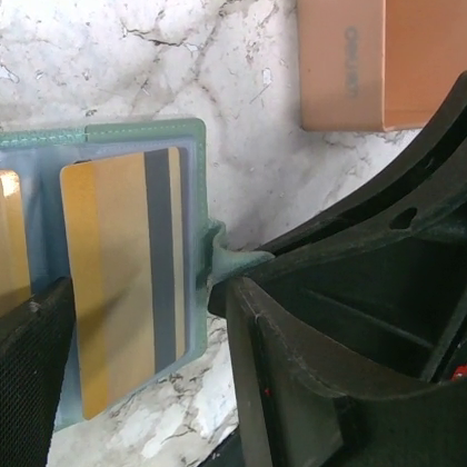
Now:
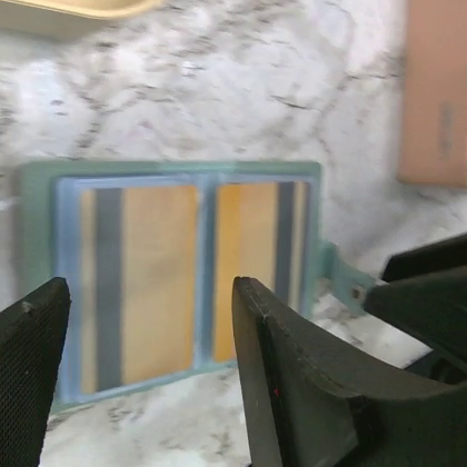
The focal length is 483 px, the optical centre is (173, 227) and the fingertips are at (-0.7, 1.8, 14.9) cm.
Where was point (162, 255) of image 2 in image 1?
out of view
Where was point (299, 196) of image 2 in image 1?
[176, 167]
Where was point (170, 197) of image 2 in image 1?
out of view
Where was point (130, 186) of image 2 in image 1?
out of view
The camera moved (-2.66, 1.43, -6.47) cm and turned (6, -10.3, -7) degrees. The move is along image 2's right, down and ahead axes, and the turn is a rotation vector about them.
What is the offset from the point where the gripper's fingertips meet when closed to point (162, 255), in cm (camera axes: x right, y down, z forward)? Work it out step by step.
Same point in image 1: out of view, so can't triangulate
Depth ≈ 20.7 cm
Right of the camera = (x - centre x) · depth / focal length = (162 - 173) · 20.7 / 483 = -0.5 cm
Down from the camera = (y - centre y) · depth / focal length = (255 - 227) · 20.7 / 483 = 1.2 cm
Offset = (right, down, depth) - fingertips = (-0.5, 1.2, 20.7) - (-0.7, 1.8, 14.9) = (0.2, -0.6, 5.8) cm
If I closed now, would that point be between the fingertips? no
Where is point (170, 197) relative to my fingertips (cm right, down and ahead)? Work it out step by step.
Same point in image 1: out of view, so can't triangulate
Depth ≈ 20.5 cm
Right of the camera = (x - centre x) · depth / focal length = (170 - 173) · 20.5 / 483 = -0.1 cm
Down from the camera = (y - centre y) · depth / focal length = (197 - 227) · 20.5 / 483 = -1.3 cm
Offset = (right, down, depth) - fingertips = (-0.1, -1.3, 20.5) - (-0.7, 1.8, 14.9) = (0.6, -3.1, 5.6) cm
If I closed now, would that point be between the fingertips? no
